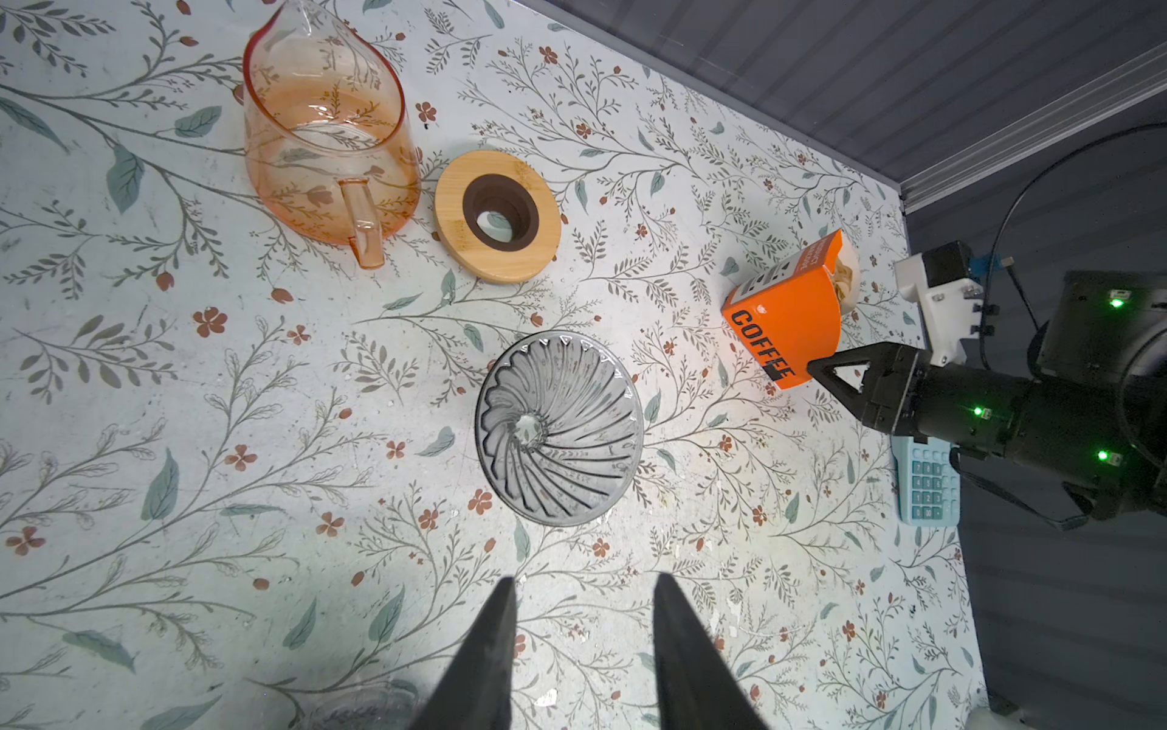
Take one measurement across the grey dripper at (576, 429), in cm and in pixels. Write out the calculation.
True size ≈ 10.9 cm
Opposite edges: (474, 422), (644, 434)
Apparent size = √((644 − 474)² + (434 − 422)²) = 170 px
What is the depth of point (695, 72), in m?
0.53
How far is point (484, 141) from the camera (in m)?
0.35
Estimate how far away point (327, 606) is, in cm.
24.8
